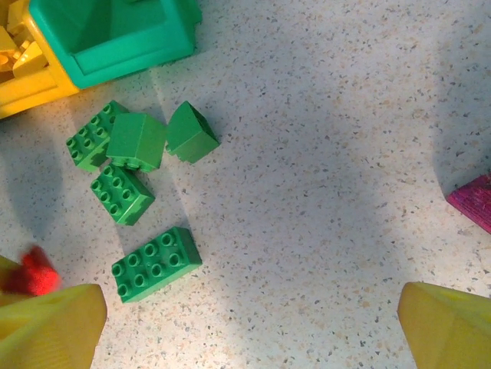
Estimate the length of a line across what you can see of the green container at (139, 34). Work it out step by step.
Actual span ≈ 12.7 cm
Edge pixels: (49, 44), (194, 44)
Span in pixels = 194 - 49 = 145 px
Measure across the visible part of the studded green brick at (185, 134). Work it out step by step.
Actual span ≈ 3.9 cm
Edge pixels: (170, 119), (206, 155)
Span in pixels = √((206 - 170)² + (155 - 119)²) = 51 px
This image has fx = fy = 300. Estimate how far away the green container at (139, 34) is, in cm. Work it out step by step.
Depth = focal length · actual span / span in pixels = 300 · 12.7 / 145 = 26.3 cm
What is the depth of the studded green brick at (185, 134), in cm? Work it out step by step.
Depth = focal length · actual span / span in pixels = 300 · 3.9 / 51 = 22.9 cm
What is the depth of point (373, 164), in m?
0.203
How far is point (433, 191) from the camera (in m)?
0.187
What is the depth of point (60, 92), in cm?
28.4
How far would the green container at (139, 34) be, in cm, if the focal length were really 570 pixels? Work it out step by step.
Depth = focal length · actual span / span in pixels = 570 · 12.7 / 145 = 49.9 cm
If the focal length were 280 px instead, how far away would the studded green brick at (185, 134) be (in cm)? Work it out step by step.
Depth = focal length · actual span / span in pixels = 280 · 3.9 / 51 = 21.4 cm
